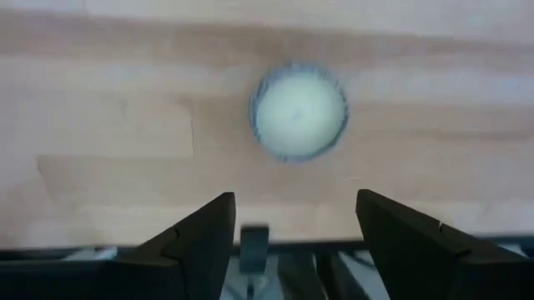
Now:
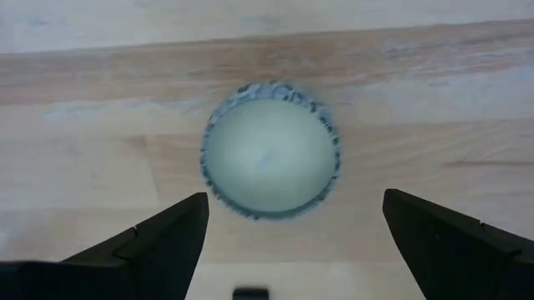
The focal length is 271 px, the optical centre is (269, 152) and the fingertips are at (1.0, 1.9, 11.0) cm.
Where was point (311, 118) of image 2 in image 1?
[334, 92]
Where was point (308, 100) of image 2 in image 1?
[333, 78]
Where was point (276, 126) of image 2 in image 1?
[308, 95]
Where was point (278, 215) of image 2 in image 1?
[299, 157]
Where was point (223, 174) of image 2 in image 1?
[265, 127]
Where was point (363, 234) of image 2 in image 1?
[345, 180]
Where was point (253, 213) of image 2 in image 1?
[282, 155]
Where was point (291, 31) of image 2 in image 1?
[319, 25]
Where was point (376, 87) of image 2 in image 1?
[374, 73]
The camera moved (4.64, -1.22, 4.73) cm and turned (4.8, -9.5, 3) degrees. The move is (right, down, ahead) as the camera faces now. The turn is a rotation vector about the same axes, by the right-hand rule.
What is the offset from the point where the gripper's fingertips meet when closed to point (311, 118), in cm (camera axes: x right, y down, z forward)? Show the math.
Same point in image 1: (334, 92)
Lens distortion: small
Corrected for the turn = (334, 92) rotated by (-4.8, 9.5, -3) degrees = (380, 108)
Parallax in x = 380 - 311 = 69 px
Pixels from centre = 380 - 269 = 111 px
Depth = (focal length * move right - pixels from centre * move ahead) / parallax = (271 * 4.64 - 111 * 4.73) / 69 = (1257.44 - 525.03) / 69 = 732.41 / 69 = 10.6 cm
Right of the camera = (x - centre x) * depth / focal length = (311 - 269) * 10.6 / 271 = 1.6 cm
Down from the camera = (y - centre y) * depth / focal length = (118 - 152) * 10.6 / 271 = -1.3 cm
Offset = (right, down, depth) - fingertips = (1.6, -1.3, 10.6) - (1.0, 1.9, 11.0) = (0.6, -3.2, -0.4) cm
If I closed now, would that point be between the fingertips? no
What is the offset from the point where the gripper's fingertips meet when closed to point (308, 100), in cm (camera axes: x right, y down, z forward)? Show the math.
Same point in image 1: (333, 78)
Lens distortion: small
Corrected for the turn = (333, 78) rotated by (-4.8, 9.5, -3) degrees = (377, 94)
Parallax in x = 377 - 308 = 69 px
Pixels from centre = 377 - 269 = 108 px
Depth = (focal length * move right - pixels from centre * move ahead) / parallax = (271 * 4.64 - 108 * 4.73) / 69 = (1257.44 - 510.84) / 69 = 746.6 / 69 = 10.8 cm
Right of the camera = (x - centre x) * depth / focal length = (308 - 269) * 10.8 / 271 = 1.6 cm
Down from the camera = (y - centre y) * depth / focal length = (100 - 152) * 10.8 / 271 = -2.1 cm
Offset = (right, down, depth) - fingertips = (1.6, -2.1, 10.8) - (1.0, 1.9, 11.0) = (0.6, -4.0, -0.2) cm
If I closed now, would that point be between the fingertips? no
